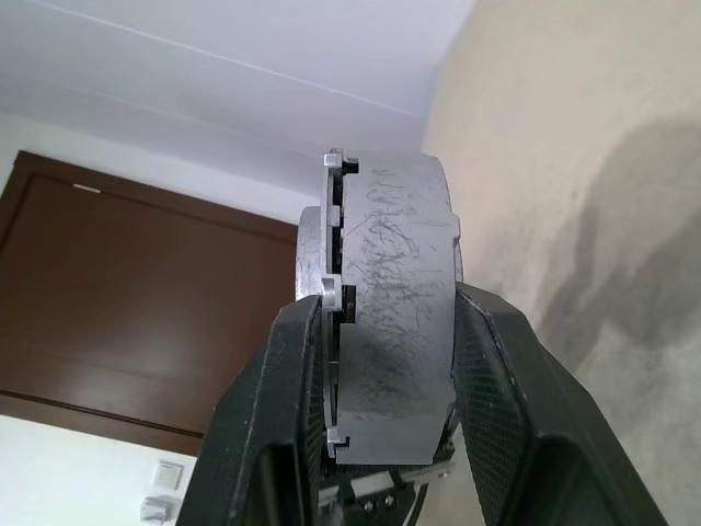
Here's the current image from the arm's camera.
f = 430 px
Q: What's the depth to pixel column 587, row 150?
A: 254 millimeters
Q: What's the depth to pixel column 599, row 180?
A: 236 millimeters
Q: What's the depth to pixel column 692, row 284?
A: 159 millimeters
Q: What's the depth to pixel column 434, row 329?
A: 92 millimeters
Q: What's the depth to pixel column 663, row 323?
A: 166 millimeters
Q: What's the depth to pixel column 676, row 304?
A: 163 millimeters
